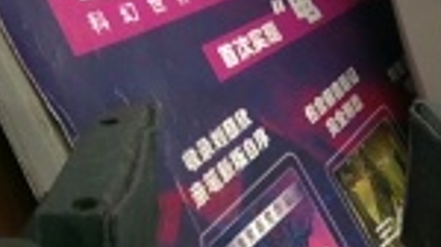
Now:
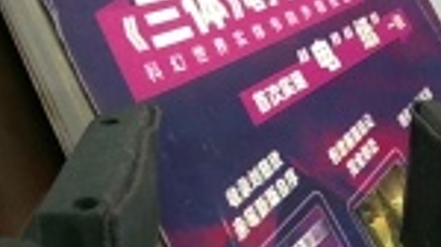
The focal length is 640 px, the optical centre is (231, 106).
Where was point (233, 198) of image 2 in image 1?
[192, 161]
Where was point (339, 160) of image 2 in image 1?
[317, 118]
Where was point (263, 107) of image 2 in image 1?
[229, 61]
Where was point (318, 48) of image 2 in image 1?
out of view
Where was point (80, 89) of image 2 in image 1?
[6, 41]
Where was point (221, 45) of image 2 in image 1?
out of view
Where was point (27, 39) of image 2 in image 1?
out of view
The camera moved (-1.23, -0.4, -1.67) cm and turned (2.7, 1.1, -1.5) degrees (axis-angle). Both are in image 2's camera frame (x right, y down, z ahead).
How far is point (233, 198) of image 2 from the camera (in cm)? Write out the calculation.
Same point in image 1: (192, 161)
Lens distortion: small
With the camera's turn undone = (192, 161) rotated by (-2.7, -1.1, 1.5) degrees = (178, 190)
Disparity in x = 178 - 233 = -55 px
Pixels from centre = 178 - 231 = -53 px
Depth = (focal length × move right - pixels from centre × move ahead) / disparity = (640 × (-1.23) - (-53) × (-1.67)) / (-55) = (-787.2 - 88.51) / (-55) = -875.71 / (-55) = 15.9 cm
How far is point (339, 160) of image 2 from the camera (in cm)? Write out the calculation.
Same point in image 1: (317, 118)
Lens distortion: small
With the camera's turn undone = (317, 118) rotated by (-2.7, -1.1, 1.5) degrees = (304, 150)
Disparity in x = 304 - 339 = -35 px
Pixels from centre = 304 - 231 = 73 px
Depth = (focal length × move right - pixels from centre × move ahead) / disparity = (640 × (-1.23) - 73 × (-1.67)) / (-35) = (-787.2 - (-121.91)) / (-35) = -665.29 / (-35) = 19.0 cm
